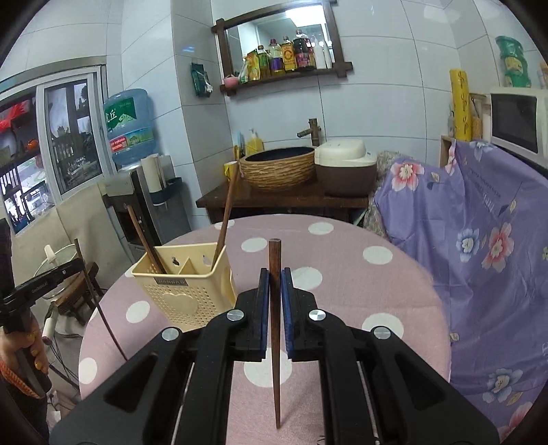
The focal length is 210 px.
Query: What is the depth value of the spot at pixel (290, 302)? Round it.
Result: 8 cm
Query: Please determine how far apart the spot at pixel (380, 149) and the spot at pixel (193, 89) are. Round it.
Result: 106 cm
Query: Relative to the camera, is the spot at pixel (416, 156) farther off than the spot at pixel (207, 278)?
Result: Yes
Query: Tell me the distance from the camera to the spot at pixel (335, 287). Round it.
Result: 38 cm
